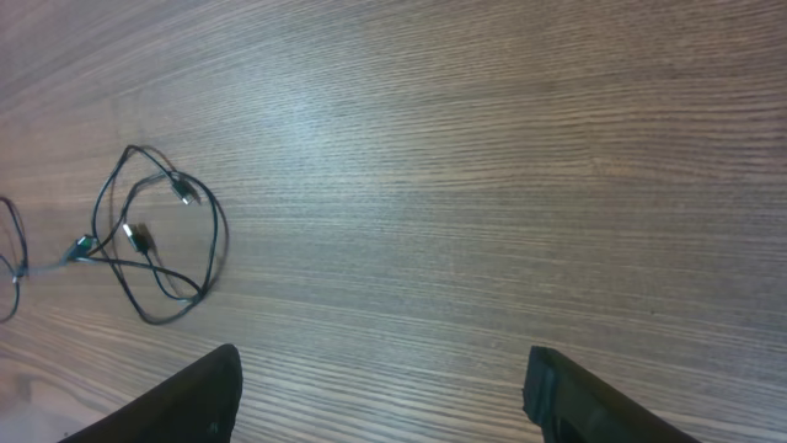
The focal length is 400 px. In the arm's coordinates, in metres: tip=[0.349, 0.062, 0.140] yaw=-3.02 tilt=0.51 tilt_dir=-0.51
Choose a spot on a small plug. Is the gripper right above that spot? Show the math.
Small plug: pixel (140, 244)
Where the gripper would land: (498, 248)
Offset right in the picture ≈ -0.332 m
Offset up in the picture ≈ -0.029 m
Picture right, in the arm's axes = (cos(yaw), sin(yaw)) = (cos(-3.02), sin(-3.02)) = (-0.993, -0.121)
Picture up, in the arm's axes = (-sin(yaw), cos(yaw)) = (0.121, -0.993)
Move = offset right * picture right + offset up * picture up = -0.332 * (-0.993, -0.121) + (-0.029) * (0.121, -0.993) = (0.326, 0.069) m
New position = tip + move = (0.349, 0.062) + (0.326, 0.069) = (0.675, 0.131) m
Length of the move = sqrt(0.326^2 + 0.069^2) = 0.333 m
Lined up (within 0.02 m)? 0.333 >= 0.02, so no
